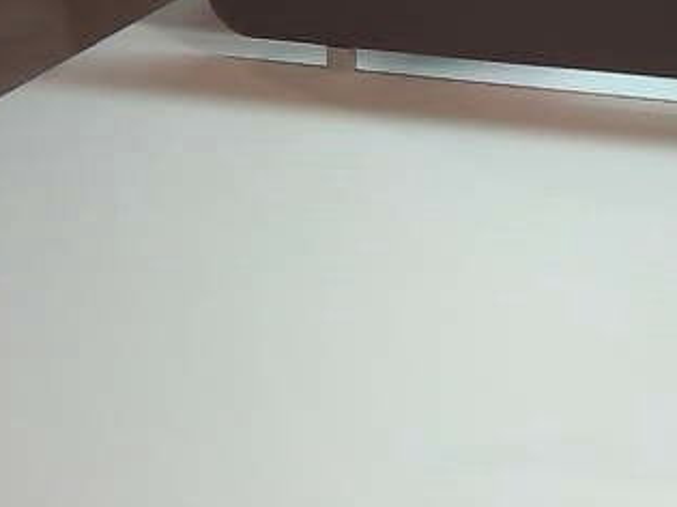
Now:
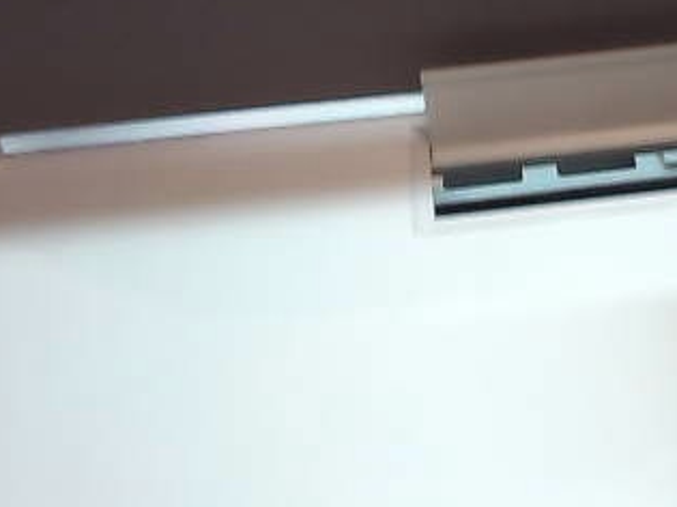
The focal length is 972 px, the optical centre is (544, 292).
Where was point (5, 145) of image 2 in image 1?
[360, 60]
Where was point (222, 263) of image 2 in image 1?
[558, 162]
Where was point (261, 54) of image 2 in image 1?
[610, 15]
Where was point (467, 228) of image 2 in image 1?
out of view
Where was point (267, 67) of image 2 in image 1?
[611, 29]
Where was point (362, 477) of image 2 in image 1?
out of view
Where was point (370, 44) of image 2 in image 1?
out of view
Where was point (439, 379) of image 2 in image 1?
out of view
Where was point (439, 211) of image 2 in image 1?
out of view
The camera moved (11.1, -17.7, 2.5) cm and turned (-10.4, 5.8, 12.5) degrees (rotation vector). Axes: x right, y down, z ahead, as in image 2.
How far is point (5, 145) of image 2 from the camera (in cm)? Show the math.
In image 1: (360, 60)
Lens distortion: small
Without the rotation = (360, 60) rotated by (10.4, -5.8, -12.5) degrees = (171, -83)
Disparity in y = -83 - 145 = -228 px
Pixels from centre = -83 - 292 = -375 px
Depth = (focal length * move down - pixels from centre * move ahead) / disparity = (972 * (-17.7) - (-375) * 2.5) / (-228) = (-17204.4 - (-937.5)) / (-228) = -16266.9 / (-228) = 71.3 cm
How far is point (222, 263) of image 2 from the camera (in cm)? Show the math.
In image 1: (558, 162)
Lens distortion: small
Without the rotation = (558, 162) rotated by (10.4, -5.8, -12.5) degrees = (409, -13)
Disparity in y = -13 - 263 = -276 px
Pixels from centre = -13 - 292 = -305 px
Depth = (focal length * move down - pixels from centre * move ahead) / disparity = (972 * (-17.7) - (-305) * 2.5) / (-276) = (-17204.4 - (-762.5)) / (-276) = -16441.9 / (-276) = 59.6 cm
